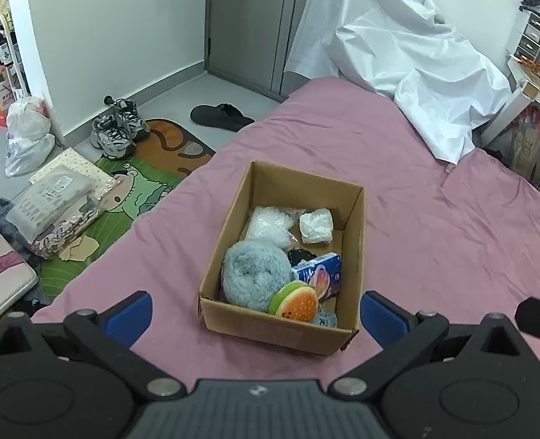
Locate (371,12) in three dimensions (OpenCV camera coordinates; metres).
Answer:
(0.299, -0.594, 0.743)

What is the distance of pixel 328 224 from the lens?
41.1 centimetres

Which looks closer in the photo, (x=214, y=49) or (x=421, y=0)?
(x=421, y=0)

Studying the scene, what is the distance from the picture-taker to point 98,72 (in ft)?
3.584

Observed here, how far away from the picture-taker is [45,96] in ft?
3.178

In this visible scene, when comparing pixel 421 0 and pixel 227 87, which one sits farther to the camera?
pixel 227 87

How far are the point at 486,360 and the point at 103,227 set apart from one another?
1051mm

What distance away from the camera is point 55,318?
0.314m

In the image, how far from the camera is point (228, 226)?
345 millimetres

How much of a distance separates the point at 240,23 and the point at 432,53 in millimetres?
995

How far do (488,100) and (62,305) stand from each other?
1.026m

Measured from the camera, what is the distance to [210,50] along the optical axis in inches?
61.63

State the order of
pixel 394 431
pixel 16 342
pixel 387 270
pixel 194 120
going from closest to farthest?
pixel 394 431, pixel 16 342, pixel 387 270, pixel 194 120

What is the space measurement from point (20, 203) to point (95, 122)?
1.460 feet

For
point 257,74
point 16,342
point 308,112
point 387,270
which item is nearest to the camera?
point 16,342

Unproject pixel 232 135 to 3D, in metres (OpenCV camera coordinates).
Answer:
(-0.156, -0.350, 1.284)

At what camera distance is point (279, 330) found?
292 mm

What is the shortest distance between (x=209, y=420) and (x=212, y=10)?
1769 mm

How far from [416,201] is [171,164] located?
2.966 feet

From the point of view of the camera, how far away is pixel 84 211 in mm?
910

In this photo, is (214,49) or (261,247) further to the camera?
(214,49)

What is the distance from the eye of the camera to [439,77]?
0.722m

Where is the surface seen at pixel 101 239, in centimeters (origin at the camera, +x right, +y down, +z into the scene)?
(-52.6, 6.4, 89.9)
